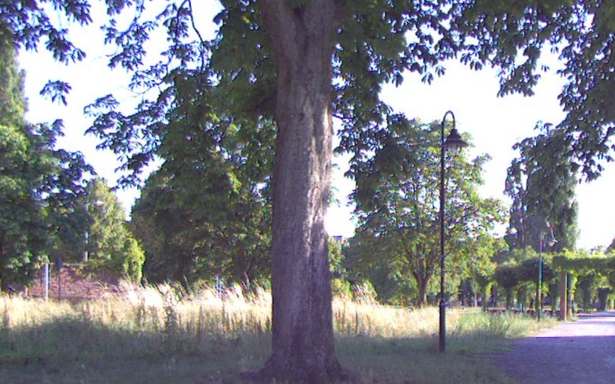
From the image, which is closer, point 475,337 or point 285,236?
point 285,236

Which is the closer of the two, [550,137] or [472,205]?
[550,137]

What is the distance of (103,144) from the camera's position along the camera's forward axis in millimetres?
11800

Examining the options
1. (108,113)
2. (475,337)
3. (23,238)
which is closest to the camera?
(108,113)

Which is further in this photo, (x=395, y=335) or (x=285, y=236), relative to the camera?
(x=395, y=335)

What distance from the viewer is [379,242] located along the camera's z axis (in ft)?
124

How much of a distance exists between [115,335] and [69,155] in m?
18.7

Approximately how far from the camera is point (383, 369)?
1128 cm

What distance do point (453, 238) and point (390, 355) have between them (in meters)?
23.3

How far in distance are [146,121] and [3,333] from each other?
5.26 m

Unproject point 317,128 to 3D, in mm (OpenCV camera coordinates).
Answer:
(129, -685, 9073)

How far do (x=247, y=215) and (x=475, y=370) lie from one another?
21.5m

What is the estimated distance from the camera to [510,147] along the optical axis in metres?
16.3

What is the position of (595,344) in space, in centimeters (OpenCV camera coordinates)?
(709, 359, 1873)

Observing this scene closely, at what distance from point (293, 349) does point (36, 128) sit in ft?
86.7

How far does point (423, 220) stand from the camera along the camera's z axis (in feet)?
125

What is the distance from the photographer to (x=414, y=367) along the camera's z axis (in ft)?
39.0

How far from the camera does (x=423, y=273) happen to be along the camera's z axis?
4062cm

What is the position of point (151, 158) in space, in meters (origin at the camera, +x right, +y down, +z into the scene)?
(-2.32, -0.46, 11.95)

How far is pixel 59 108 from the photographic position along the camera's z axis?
10.7 m

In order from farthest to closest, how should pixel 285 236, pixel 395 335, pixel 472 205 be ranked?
pixel 472 205 > pixel 395 335 > pixel 285 236

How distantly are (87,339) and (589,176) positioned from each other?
34.7ft

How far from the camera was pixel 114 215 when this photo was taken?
261 feet
